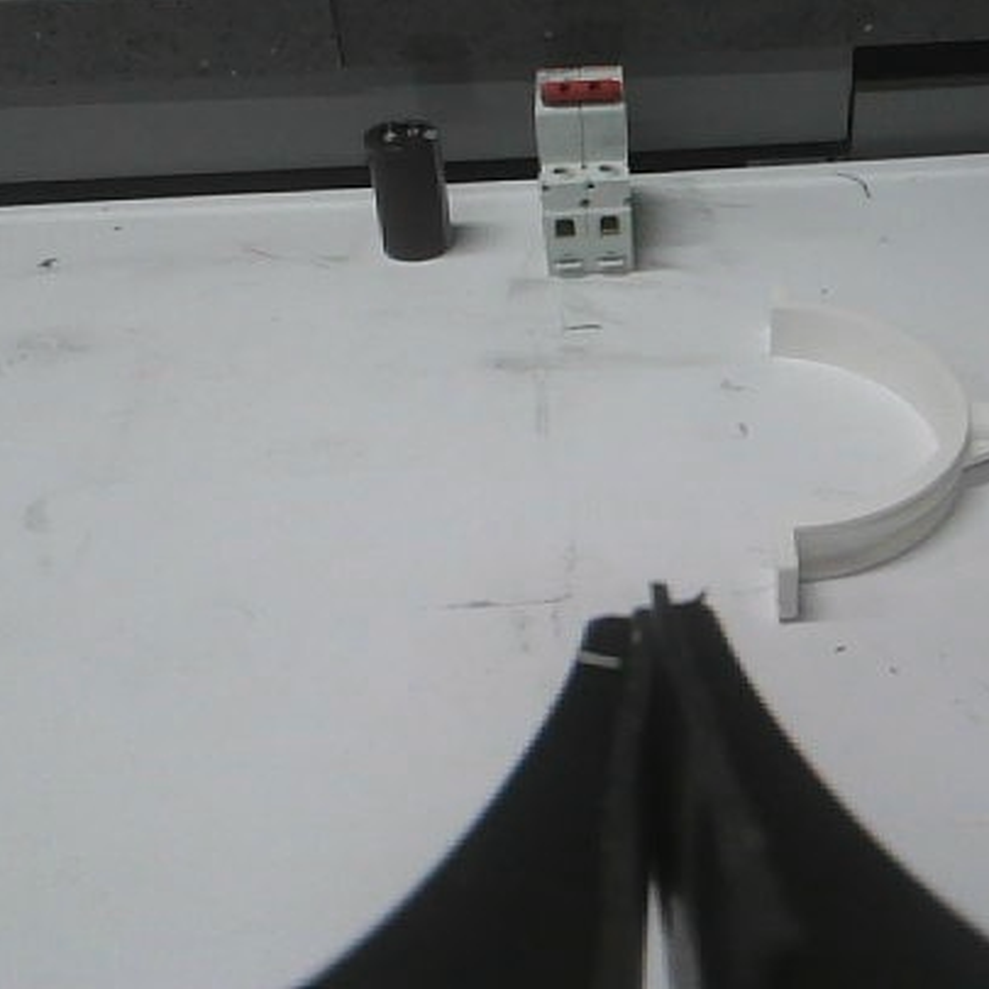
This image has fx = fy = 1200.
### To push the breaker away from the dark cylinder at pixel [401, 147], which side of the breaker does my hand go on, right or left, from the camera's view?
Left.

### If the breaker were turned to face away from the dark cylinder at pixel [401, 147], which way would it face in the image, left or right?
Right.

